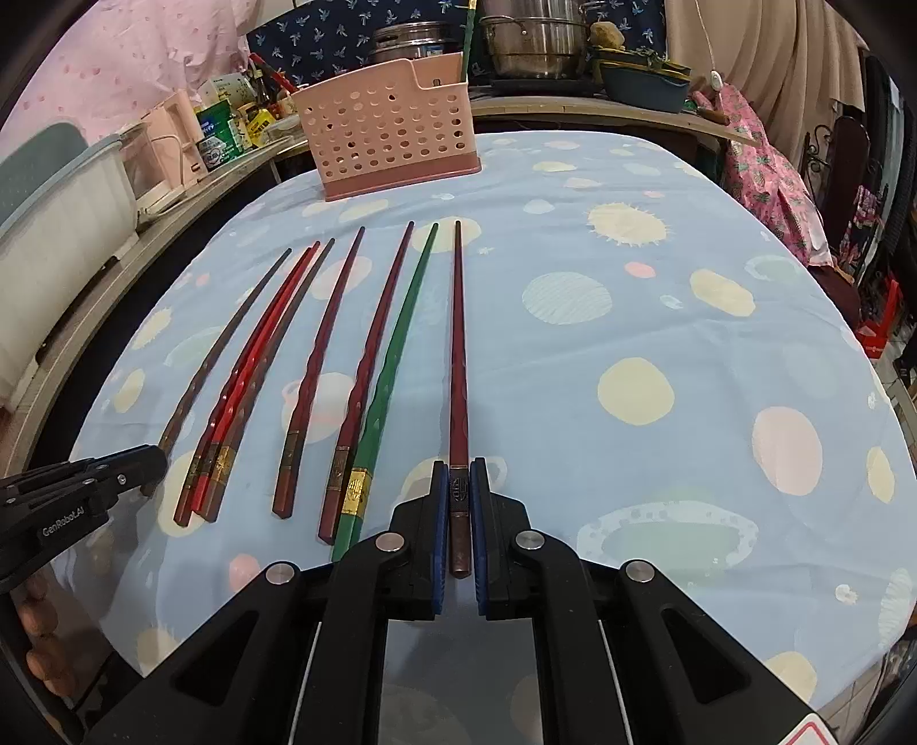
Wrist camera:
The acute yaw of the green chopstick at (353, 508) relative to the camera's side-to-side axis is 79°.
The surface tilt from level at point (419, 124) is 89°.
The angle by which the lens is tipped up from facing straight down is 41°.
